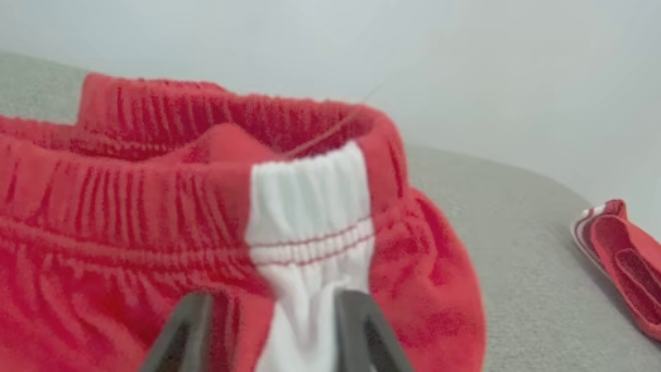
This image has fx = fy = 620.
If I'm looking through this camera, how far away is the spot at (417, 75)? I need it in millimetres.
roughly 618 mm

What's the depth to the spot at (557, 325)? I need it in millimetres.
roughly 344 mm

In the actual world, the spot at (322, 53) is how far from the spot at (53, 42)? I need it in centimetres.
roughly 22.2 cm

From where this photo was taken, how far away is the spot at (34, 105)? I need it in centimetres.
roughly 25.0 cm

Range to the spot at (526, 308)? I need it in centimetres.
roughly 34.0 cm

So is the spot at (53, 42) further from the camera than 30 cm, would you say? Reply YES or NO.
YES

